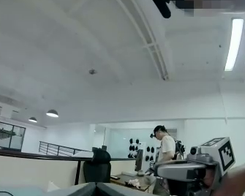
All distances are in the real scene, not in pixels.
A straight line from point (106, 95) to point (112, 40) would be one hundred ninety-nine centimetres long.
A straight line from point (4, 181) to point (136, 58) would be three hundred fifty-two centimetres long.
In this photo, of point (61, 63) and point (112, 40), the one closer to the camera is point (112, 40).
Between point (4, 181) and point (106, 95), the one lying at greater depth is point (106, 95).
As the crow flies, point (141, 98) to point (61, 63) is two hundred seventy-four centimetres.
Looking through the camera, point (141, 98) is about three hundred fifty-seven centimetres away.
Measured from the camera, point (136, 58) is three hundred twenty-one centimetres away.
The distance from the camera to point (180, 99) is three hundred nine centimetres.
